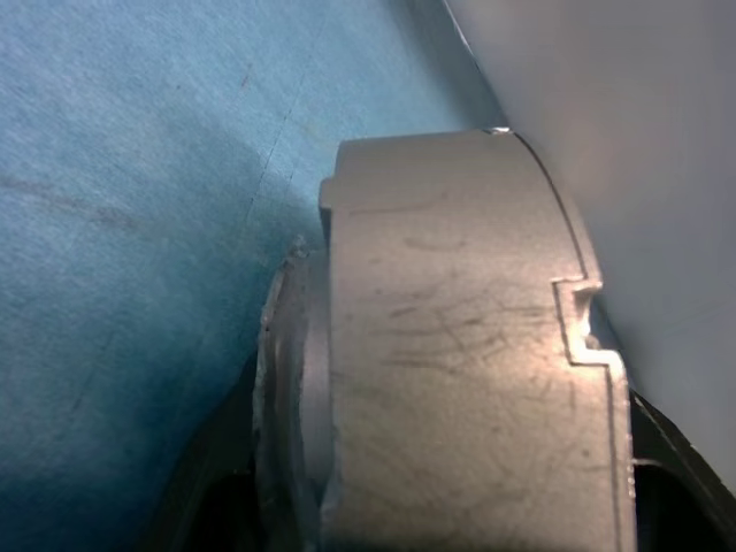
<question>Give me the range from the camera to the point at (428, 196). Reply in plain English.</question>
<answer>The point at (428, 196) is at a depth of 6.6 cm.</answer>
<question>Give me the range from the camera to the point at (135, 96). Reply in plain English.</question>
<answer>The point at (135, 96) is at a depth of 10.2 cm.</answer>
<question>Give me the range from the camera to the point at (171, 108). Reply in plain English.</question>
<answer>The point at (171, 108) is at a depth of 11.0 cm.</answer>
